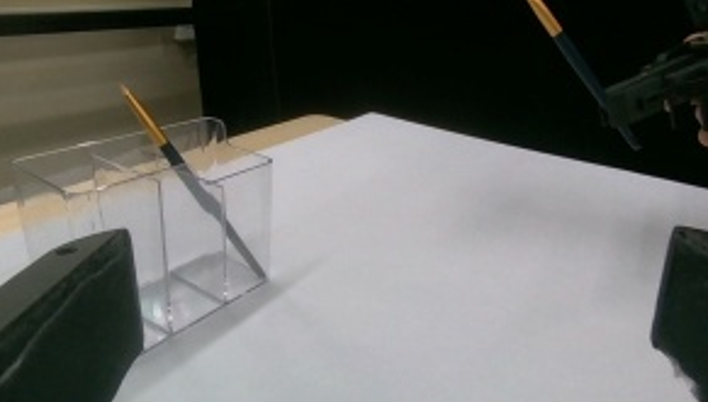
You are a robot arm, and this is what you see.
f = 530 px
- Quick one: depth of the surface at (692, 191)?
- 0.575 meters
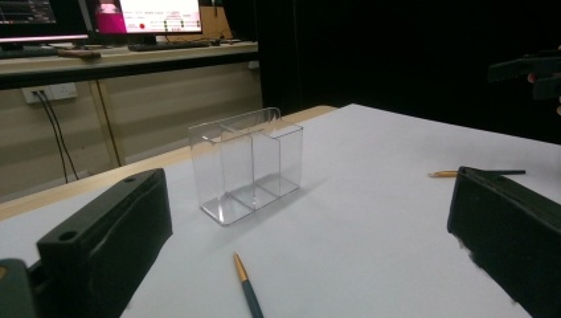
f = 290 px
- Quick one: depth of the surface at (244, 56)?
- 1.400 meters
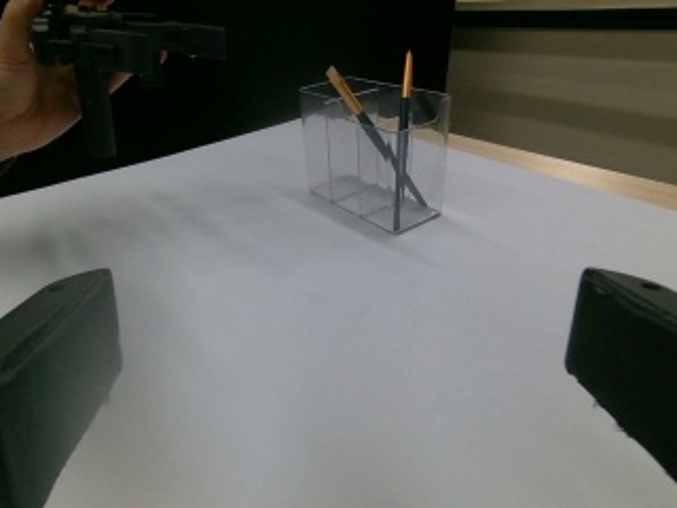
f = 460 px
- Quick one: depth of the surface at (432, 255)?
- 0.347 meters
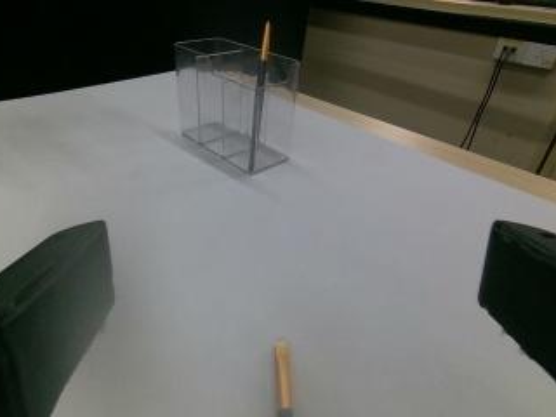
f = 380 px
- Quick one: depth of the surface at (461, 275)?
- 0.271 meters
